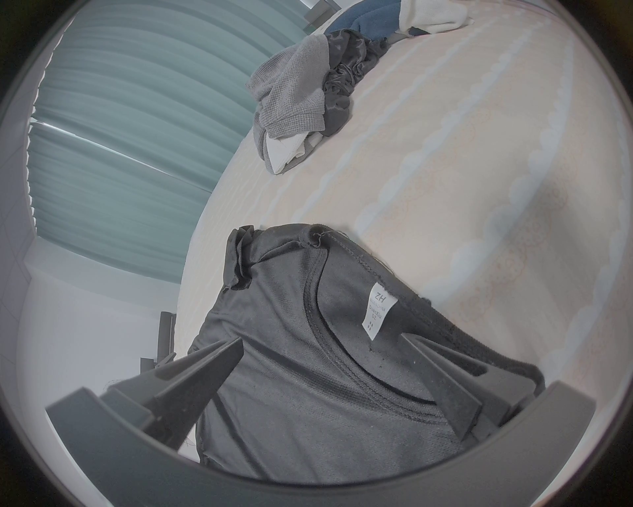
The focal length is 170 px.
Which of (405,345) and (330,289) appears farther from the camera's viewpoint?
(330,289)

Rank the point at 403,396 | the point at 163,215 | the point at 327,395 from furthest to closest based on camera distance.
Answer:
the point at 163,215, the point at 327,395, the point at 403,396

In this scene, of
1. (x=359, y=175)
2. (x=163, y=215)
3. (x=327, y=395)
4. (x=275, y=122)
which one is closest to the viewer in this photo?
(x=327, y=395)

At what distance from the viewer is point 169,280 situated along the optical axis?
78.47 inches

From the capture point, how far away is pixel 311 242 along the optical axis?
0.450 feet

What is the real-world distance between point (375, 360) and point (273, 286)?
128 millimetres

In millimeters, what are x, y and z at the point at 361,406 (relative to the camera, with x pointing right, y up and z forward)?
(30, -102, 89)

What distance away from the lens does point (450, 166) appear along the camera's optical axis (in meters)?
0.093

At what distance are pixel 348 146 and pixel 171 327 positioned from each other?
2577 millimetres

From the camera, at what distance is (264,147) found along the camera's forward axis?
0.273 m

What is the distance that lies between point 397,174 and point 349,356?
0.469 ft

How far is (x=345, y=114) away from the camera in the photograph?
0.181 meters

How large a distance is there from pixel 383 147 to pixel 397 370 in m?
0.178

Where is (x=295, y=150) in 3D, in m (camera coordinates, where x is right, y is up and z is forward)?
(-0.028, 0.141, 0.214)

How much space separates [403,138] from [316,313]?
0.171 m

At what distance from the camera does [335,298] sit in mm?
130

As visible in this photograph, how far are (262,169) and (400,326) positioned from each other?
0.398 m

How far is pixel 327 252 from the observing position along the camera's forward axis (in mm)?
145

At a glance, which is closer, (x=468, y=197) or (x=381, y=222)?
(x=468, y=197)

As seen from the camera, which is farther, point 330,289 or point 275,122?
point 275,122

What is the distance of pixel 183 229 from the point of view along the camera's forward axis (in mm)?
1558

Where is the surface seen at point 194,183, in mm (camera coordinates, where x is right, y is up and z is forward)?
(-1089, 627, 1266)

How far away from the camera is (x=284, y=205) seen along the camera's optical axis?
0.760ft
